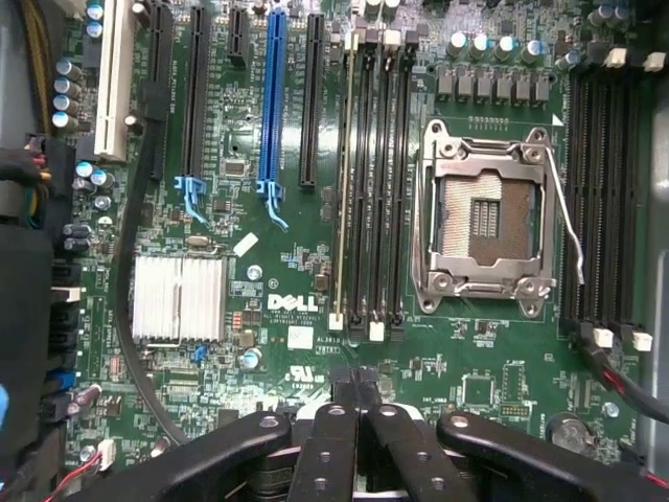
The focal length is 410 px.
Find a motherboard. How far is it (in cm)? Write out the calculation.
Position in the image: (502, 366)
Opposite edges: (70, 234), (643, 234)
Size in pixels = 643 - 70 = 573 px
Real size ~ 30.4 cm
Depth = focal length * real size / size in pixels = 410 * 30.4 / 573 = 21.8 cm
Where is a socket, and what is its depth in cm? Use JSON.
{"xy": [486, 214], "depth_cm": 22.0}
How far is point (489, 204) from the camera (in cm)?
22.0
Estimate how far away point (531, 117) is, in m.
0.223
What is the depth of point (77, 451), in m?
0.215
